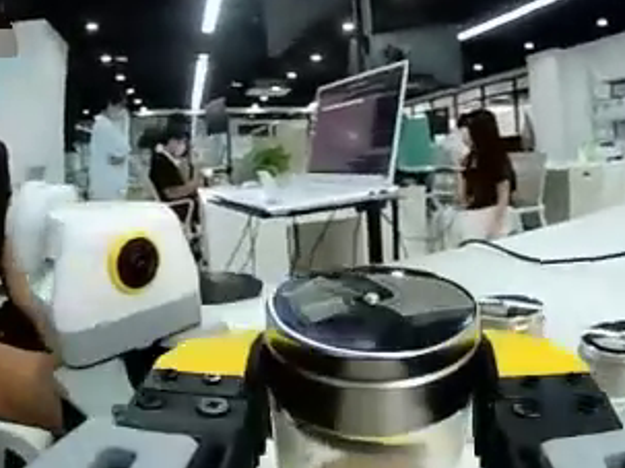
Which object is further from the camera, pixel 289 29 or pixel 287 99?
pixel 287 99

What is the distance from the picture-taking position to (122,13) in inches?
169.10

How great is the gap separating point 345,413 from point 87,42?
252.49 inches

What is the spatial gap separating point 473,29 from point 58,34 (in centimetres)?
535.7

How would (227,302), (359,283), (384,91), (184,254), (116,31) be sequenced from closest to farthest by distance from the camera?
(359,283)
(184,254)
(227,302)
(384,91)
(116,31)

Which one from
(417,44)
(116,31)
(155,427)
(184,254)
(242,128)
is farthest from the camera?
(242,128)

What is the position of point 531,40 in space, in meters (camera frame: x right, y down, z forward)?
(2.938, -2.536, 4.906)

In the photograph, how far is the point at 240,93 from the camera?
5872 mm

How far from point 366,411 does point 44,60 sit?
560.4cm

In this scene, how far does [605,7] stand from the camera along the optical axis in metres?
3.987

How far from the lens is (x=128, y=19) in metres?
4.494

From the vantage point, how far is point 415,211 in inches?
90.41

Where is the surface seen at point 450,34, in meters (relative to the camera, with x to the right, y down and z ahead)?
(0.699, -1.010, 1.972)

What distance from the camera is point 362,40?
0.905 m

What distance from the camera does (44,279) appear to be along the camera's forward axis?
169mm

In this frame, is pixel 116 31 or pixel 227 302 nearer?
pixel 227 302

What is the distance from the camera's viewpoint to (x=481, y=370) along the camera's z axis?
0.324 feet

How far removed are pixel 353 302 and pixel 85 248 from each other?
0.115m

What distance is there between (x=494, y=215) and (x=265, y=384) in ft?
7.581

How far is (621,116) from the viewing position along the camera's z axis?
13.952 feet

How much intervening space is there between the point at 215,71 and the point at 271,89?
970 millimetres

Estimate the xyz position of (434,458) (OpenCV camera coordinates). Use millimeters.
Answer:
(28, 58, 97)

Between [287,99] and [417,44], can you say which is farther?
[287,99]
